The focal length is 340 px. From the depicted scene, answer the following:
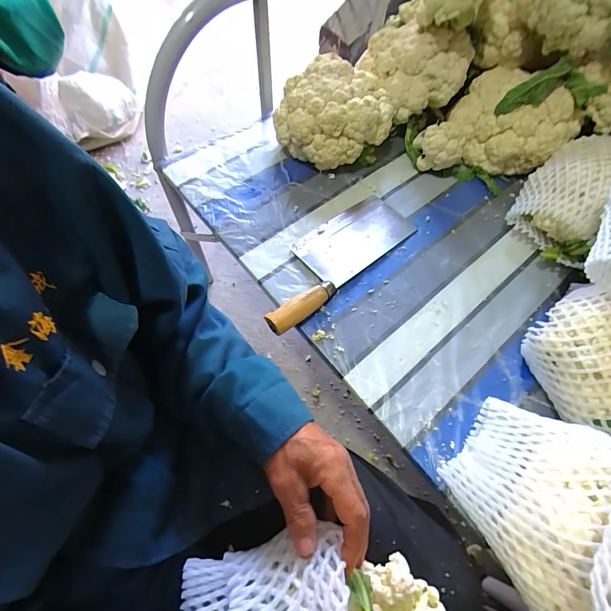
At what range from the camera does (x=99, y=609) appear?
0.912 ft

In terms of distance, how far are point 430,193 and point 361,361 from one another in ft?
1.042

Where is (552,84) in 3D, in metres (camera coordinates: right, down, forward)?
(0.357, -0.320, 0.495)

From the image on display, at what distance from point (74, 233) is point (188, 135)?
1073 mm

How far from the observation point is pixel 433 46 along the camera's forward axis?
529 mm

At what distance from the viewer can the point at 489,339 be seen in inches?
17.69

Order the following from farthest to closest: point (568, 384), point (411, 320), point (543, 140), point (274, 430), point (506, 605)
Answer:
point (506, 605) > point (543, 140) > point (411, 320) > point (568, 384) > point (274, 430)

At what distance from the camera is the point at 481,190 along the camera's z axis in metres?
0.568

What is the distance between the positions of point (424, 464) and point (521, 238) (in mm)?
370

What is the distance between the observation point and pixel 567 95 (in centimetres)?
50.0

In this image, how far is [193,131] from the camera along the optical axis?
3.826 feet

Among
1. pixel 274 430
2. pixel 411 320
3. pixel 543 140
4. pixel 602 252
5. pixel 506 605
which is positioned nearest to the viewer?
pixel 274 430

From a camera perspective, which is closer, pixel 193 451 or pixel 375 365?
pixel 193 451

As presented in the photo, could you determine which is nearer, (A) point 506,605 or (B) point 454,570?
(B) point 454,570

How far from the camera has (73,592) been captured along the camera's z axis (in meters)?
0.259

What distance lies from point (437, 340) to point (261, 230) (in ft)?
0.972

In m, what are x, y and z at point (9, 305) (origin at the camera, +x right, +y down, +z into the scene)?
(-0.148, 0.000, 0.172)

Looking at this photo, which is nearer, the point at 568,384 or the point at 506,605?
the point at 568,384

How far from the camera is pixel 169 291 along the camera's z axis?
27.0 centimetres

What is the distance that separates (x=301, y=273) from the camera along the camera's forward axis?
0.487 meters

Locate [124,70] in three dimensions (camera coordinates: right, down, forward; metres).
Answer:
(-0.588, -0.764, 1.111)

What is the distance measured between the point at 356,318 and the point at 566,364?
0.237 m

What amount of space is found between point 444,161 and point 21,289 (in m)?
0.564
